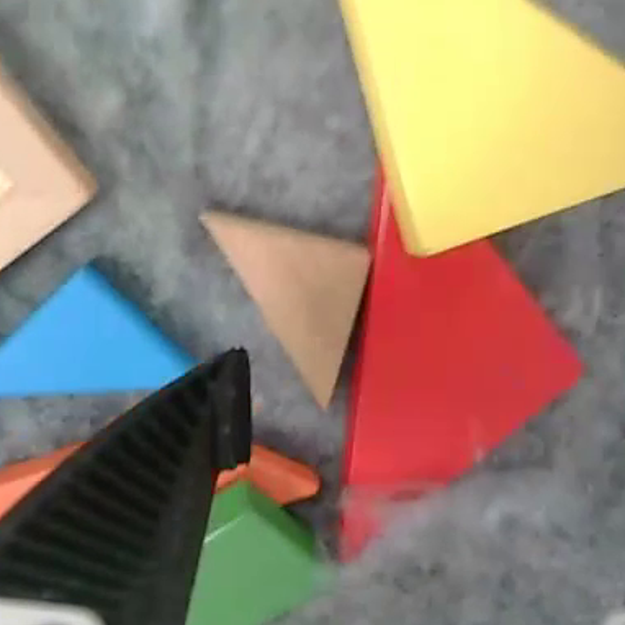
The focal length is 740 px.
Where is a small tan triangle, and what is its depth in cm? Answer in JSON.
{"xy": [298, 283], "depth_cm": 14.8}
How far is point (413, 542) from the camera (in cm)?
17.3
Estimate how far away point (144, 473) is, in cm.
9.6
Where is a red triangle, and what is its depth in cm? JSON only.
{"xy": [445, 359], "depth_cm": 15.5}
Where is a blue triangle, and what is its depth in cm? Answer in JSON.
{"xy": [79, 341], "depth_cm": 14.3}
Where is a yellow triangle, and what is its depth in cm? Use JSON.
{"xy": [486, 95], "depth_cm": 13.8}
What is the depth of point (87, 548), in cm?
8.4
